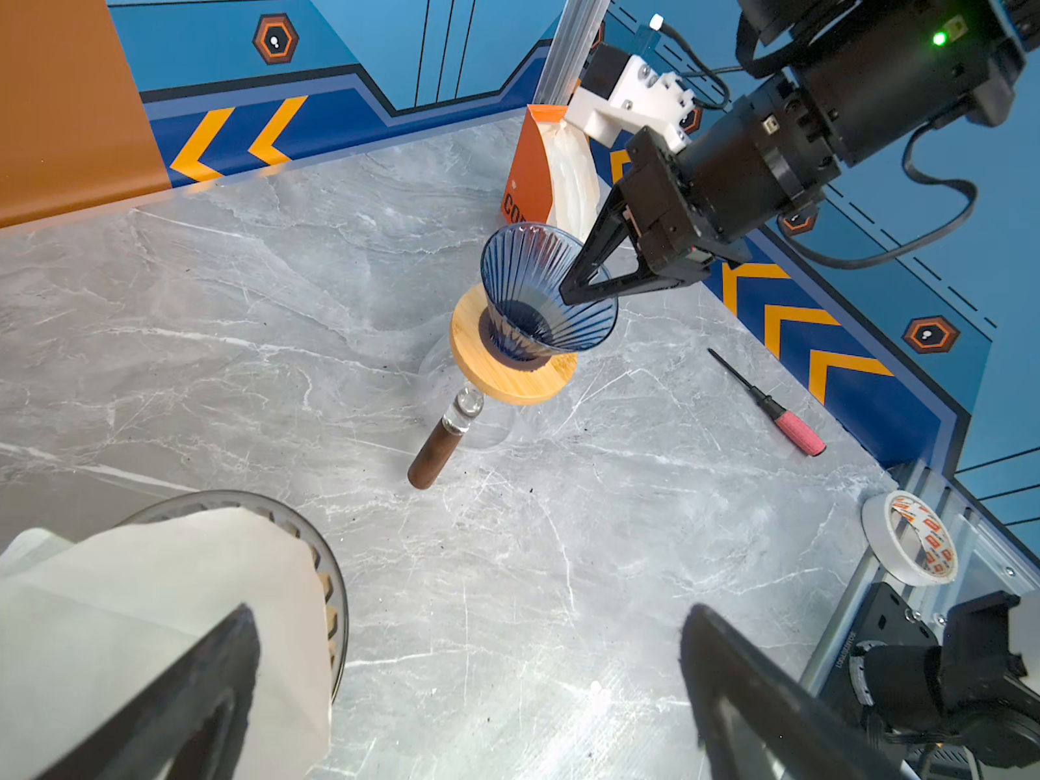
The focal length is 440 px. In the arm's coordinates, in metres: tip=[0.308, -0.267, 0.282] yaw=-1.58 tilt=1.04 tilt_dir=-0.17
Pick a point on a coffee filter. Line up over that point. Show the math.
Coffee filter: at (135, 628)
Going straight down, the gripper lands at: (373, 662)
Gap right in the image ≈ -0.089 m
Gap up in the image ≈ 0.005 m
Image right, in the arm's axes = (cos(yaw), sin(yaw)) = (cos(-1.58), sin(-1.58)) = (-0.009, -1.000)
Image up, in the arm's axes = (-sin(yaw), cos(yaw)) = (1.000, -0.009)
Move = gap right * image right + gap up * image up = -0.089 * (-0.009, -1.000) + 0.005 * (1.000, -0.009) = (0.006, 0.089) m
New position = tip + move = (0.308, -0.267) + (0.006, 0.089) = (0.314, -0.178) m
Length of the move = sqrt(0.006^2 + 0.089^2) = 0.089 m
Lined up already (within 0.02 m)? 0.089 >= 0.02, so no
